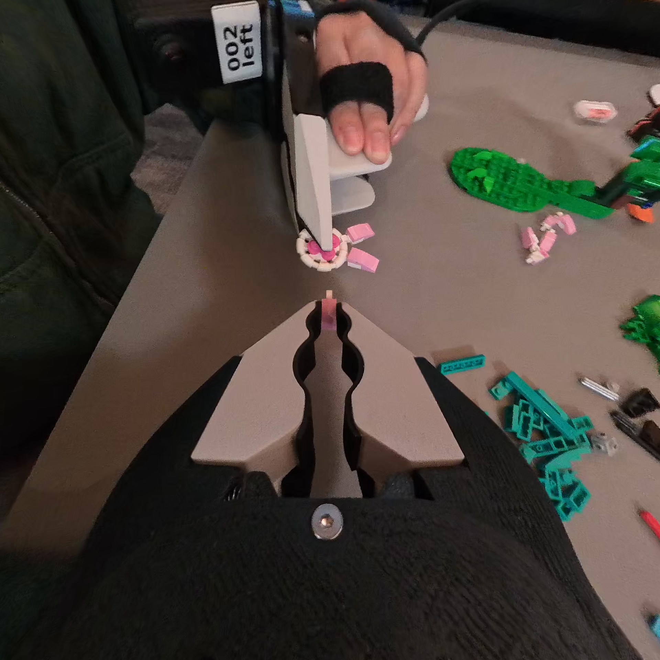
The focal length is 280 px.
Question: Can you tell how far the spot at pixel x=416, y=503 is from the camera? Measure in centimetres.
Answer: 5.3 centimetres

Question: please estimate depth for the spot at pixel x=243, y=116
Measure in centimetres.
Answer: 25.3 centimetres

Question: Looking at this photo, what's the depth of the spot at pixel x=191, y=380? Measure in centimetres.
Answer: 17.4 centimetres

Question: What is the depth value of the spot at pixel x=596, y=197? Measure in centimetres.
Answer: 23.9 centimetres

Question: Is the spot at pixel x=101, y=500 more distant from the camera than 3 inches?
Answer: yes

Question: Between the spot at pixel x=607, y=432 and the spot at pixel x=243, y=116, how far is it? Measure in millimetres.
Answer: 375 millimetres

